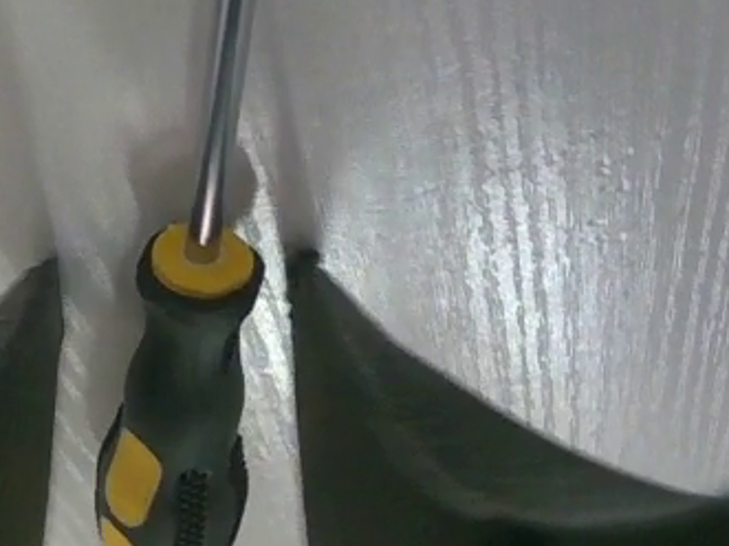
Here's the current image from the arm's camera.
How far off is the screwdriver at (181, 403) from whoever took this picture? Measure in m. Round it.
Roughly 0.15 m.

